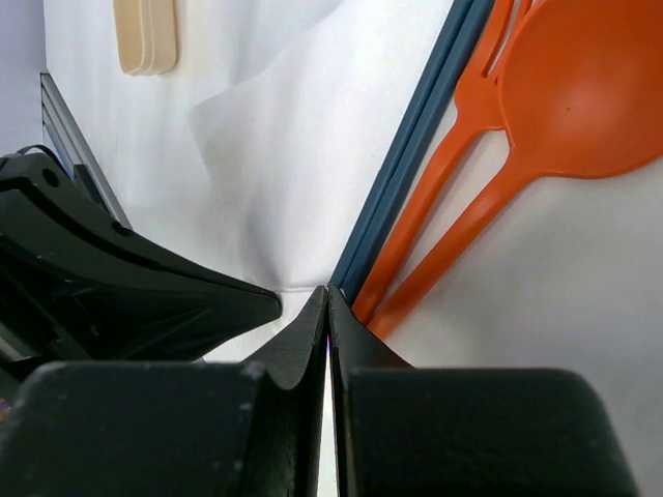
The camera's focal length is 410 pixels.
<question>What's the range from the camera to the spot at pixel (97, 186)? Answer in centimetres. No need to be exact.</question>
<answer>42</answer>
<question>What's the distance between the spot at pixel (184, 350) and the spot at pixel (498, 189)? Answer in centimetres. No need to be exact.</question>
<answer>16</answer>
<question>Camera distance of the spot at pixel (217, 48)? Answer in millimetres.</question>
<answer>216</answer>
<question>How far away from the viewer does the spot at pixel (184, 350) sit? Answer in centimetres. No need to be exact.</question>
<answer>19</answer>
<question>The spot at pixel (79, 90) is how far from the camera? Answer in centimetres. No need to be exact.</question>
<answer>43</answer>
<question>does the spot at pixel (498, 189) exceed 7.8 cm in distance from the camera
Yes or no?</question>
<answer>Yes.</answer>
